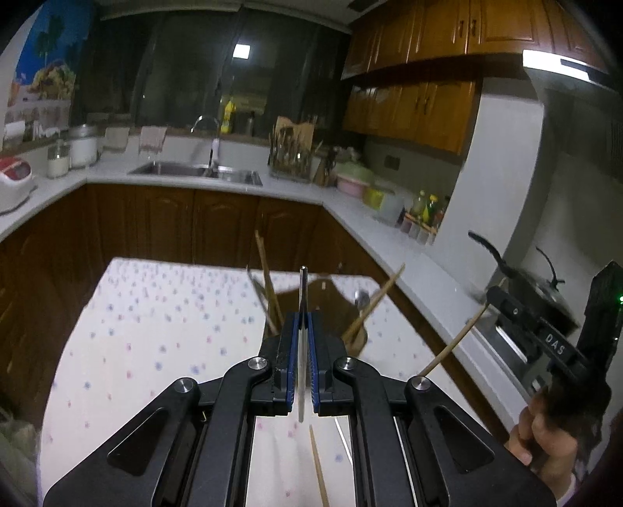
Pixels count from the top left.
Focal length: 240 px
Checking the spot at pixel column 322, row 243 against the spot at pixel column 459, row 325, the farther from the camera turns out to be the spot at pixel column 322, row 243.
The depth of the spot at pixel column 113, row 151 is 1.27 m.
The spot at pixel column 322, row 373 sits 0.07 m from the camera.
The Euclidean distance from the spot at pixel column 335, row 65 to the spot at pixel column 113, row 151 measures 1.91 m.
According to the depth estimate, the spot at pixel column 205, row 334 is 0.41 m from the camera.
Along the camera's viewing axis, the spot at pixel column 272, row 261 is 1.48 m out.
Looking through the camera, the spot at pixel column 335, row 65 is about 1.54 m away.
